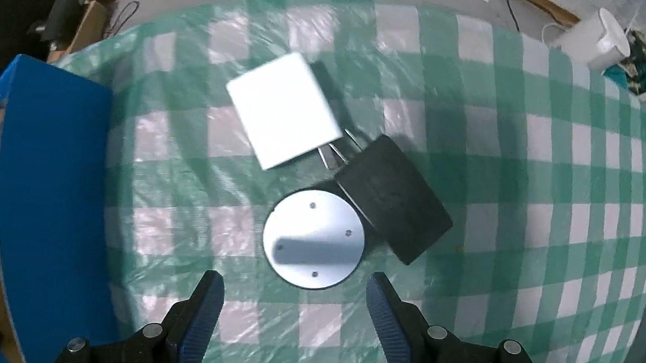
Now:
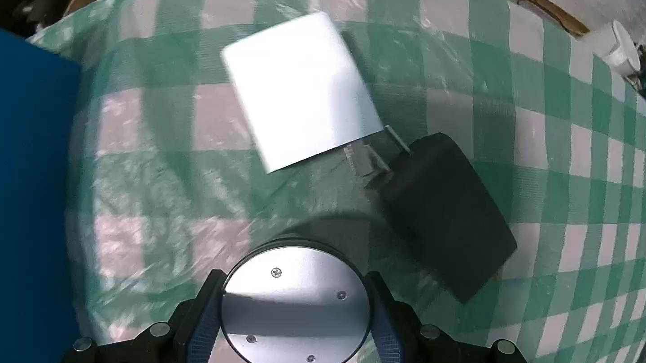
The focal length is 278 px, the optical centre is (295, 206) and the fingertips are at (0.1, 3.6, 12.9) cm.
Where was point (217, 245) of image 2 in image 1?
[229, 226]
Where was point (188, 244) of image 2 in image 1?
[207, 226]
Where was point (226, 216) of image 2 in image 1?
[235, 204]
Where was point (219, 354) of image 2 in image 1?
[230, 316]
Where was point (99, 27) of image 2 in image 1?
[125, 58]
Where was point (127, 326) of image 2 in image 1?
[158, 295]
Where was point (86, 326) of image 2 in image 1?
[120, 299]
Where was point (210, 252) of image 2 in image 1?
[224, 232]
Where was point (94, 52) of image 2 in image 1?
[123, 79]
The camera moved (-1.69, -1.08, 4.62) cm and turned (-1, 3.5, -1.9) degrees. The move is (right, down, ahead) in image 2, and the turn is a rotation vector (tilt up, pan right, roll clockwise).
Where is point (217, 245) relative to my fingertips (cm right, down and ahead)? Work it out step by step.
Match in image 1: (229, 226)
Lens distortion: small
With the camera's turn undone = (229, 226) rotated by (1, -3.5, 1.9) degrees = (210, 219)
Disparity in y = 219 - 245 = -26 px
Pixels from centre = 219 - 206 = 13 px
Depth = (focal length · move down - pixels from centre · move ahead) / disparity = (278 · (-1.08) - 13 · 4.62) / (-26) = (-300.24 - 60.06) / (-26) = -360.3 / (-26) = 13.9 cm
Right of the camera = (x - centre x) · depth / focal length = (217 - 295) · 13.9 / 278 = -3.9 cm
Down from the camera = (y - centre y) · depth / focal length = (245 - 206) · 13.9 / 278 = 2.0 cm
Offset = (right, down, depth) - fingertips = (-3.9, 2.0, 13.9) - (0.1, 3.6, 12.9) = (-4.0, -1.6, 1.0) cm
If I closed now, would that point be between the fingertips? maybe
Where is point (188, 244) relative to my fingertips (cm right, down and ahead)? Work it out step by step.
Match in image 1: (207, 226)
Lens distortion: small
With the camera's turn undone = (207, 226) rotated by (1, -3.5, 1.9) degrees = (187, 218)
Disparity in y = 218 - 244 = -26 px
Pixels from centre = 218 - 206 = 12 px
Depth = (focal length · move down - pixels from centre · move ahead) / disparity = (278 · (-1.08) - 12 · 4.62) / (-26) = (-300.24 - 55.44) / (-26) = -355.68 / (-26) = 13.7 cm
Right of the camera ≈ -5.6 cm
Down from the camera ≈ 2.0 cm
Offset = (right, down, depth) - fingertips = (-5.6, 2.0, 13.7) - (0.1, 3.6, 12.9) = (-5.7, -1.6, 0.8) cm
If I closed now, would that point be between the fingertips? no
